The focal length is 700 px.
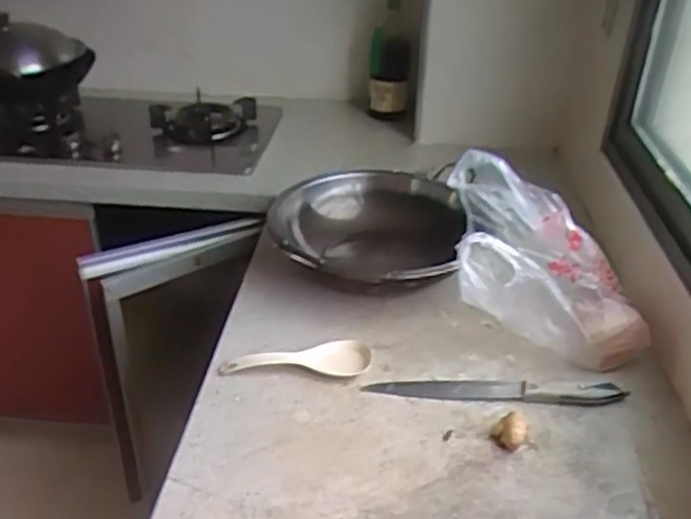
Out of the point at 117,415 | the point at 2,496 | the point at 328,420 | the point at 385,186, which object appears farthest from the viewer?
the point at 2,496

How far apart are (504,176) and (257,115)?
3.622ft

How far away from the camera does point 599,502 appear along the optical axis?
2.355ft

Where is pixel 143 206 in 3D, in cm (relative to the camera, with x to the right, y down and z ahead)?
(-41.9, -10.9, 144.2)

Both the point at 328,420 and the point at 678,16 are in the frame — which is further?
the point at 678,16

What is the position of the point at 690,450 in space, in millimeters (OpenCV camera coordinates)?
(393, 218, 793)

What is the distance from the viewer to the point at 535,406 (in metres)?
0.838

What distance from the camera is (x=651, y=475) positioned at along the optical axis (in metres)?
0.747

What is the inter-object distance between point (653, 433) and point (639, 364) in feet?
0.357

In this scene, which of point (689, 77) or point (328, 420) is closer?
point (328, 420)

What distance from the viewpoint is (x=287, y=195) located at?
1.191 m

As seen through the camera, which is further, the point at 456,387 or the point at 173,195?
the point at 173,195

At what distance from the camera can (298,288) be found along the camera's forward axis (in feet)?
3.383

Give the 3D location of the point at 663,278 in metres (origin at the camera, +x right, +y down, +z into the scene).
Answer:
(0.418, 0.025, 0.914)

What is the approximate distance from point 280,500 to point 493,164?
0.549 m

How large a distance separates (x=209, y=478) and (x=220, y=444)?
0.154 feet

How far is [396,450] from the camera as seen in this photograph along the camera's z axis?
0.767 meters

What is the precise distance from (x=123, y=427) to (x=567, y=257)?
114.0 centimetres

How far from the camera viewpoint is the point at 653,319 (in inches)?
35.03

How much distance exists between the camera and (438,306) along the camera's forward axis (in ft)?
3.323

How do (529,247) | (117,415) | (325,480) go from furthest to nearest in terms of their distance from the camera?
(117,415), (529,247), (325,480)

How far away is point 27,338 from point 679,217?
1395 millimetres

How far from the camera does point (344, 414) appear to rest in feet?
2.705
